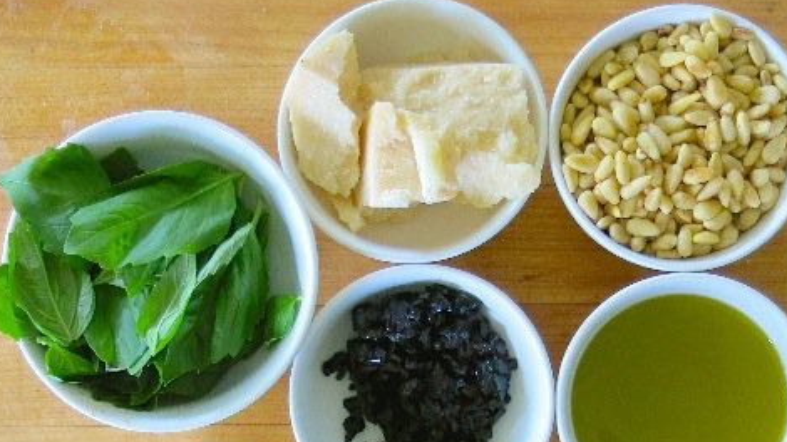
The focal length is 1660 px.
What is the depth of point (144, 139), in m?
0.620
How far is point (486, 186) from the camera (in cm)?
61.6
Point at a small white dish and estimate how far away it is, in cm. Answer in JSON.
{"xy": [411, 46], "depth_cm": 64.5}
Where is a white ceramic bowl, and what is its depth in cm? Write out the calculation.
Position in the image: (283, 262)
Opposite edges: (196, 426), (213, 121)
Span in the image = sqrt((213 - 196)^2 + (426 - 121)^2) = 305 px
Physical span ≈ 11.3 cm
Depth = focal length * physical span / span in the image = 1660 * 11.3 / 305 = 61.5 cm
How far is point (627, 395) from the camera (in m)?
0.640
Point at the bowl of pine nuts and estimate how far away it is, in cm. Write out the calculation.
Position in the image: (680, 136)
Opposite edges: (620, 256), (744, 19)
Span in the image = sqrt((744 - 620)^2 + (256 - 19)^2) = 267 px
Physical span ≈ 10.0 cm
Depth = focal length * physical span / span in the image = 1660 * 10.0 / 267 = 62.2 cm
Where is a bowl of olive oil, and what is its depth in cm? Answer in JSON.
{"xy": [687, 404], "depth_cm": 64.0}
